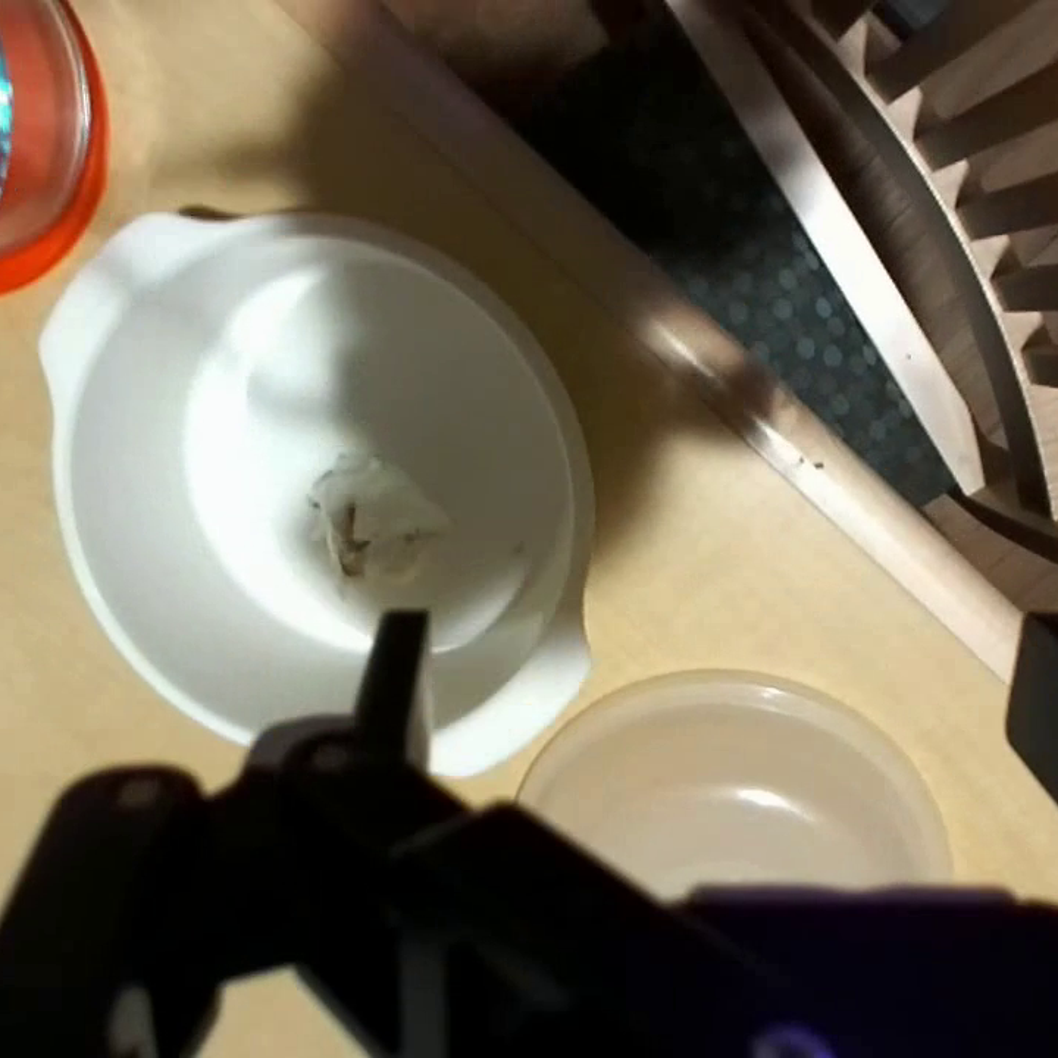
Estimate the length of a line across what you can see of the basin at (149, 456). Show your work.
Real size: about 21.8 cm
Edges: (53, 491), (594, 497)
Apparent size = sqrt((594 - 53)^2 + (497 - 491)^2) = 541 px
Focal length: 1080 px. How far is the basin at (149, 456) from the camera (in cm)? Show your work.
Distance = focal length * real size / apparent size = 1080 * 21.8 / 541 = 43.5 cm
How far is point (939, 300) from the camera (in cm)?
78.5
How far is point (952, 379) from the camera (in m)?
0.802
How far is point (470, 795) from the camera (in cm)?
51.7
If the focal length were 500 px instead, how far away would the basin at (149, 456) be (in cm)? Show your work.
Distance = focal length * real size / apparent size = 500 * 21.8 / 541 = 20.1 cm
